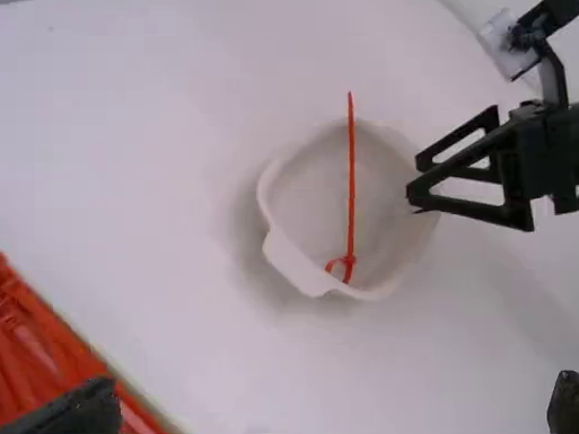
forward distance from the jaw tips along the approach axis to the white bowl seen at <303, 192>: 31.8 cm
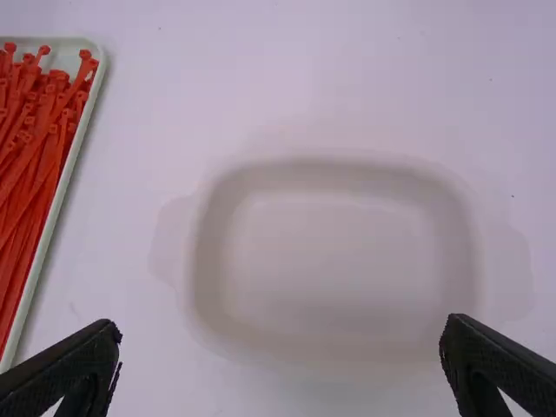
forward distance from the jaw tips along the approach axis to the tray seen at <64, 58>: 29.9 cm
